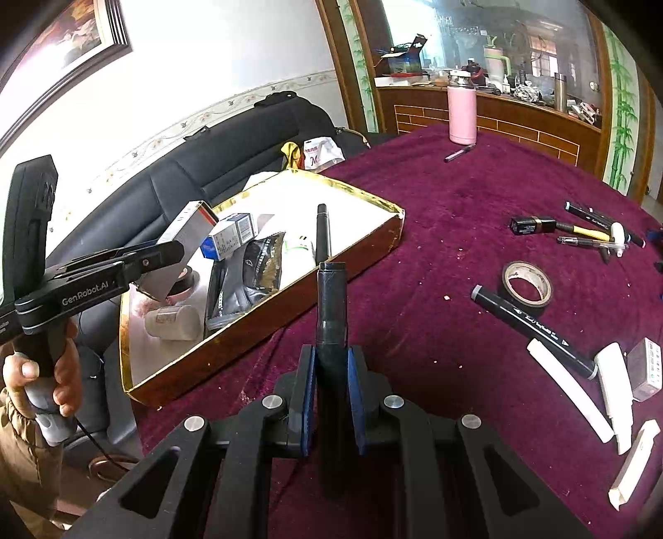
The pink bottle near (462, 111) nearer to the lens than the tape roll near (527, 284)?
Answer:
no
Need to know how much deeper the purple table near (456, 231) is than pixel (461, 308). In centimetres, please.
Answer:
I'd say 6.7 cm.
closest to cam between the black marker near (330, 299) and pixel (274, 409)?
Answer:
Pixel (274, 409).
What's the distance from my viewpoint to pixel (270, 413), in centimetres?
Answer:
I'd say 7.2 cm.
Does pixel (456, 108) appear closer to the camera than pixel (352, 74) in this picture?
Answer:
yes
does pixel (189, 245) exceed 30 cm in distance from the camera
Answer:
no
